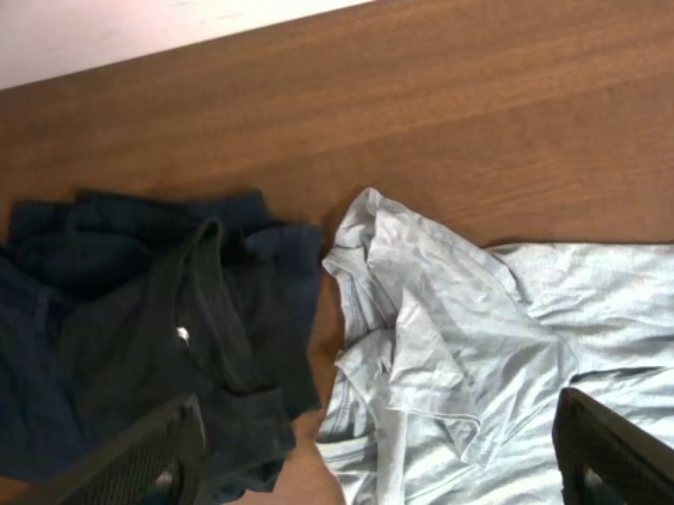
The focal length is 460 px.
Along the approach axis, how far is the navy garment located at (89,246) ahead of the jaws? Tell me briefly. Approximately 284 mm.
How big is the sideways gap from the hand to the navy garment located at (89,246), and which way? Reply in plain English. Roughly 254 mm to the left for the navy garment located at (89,246).
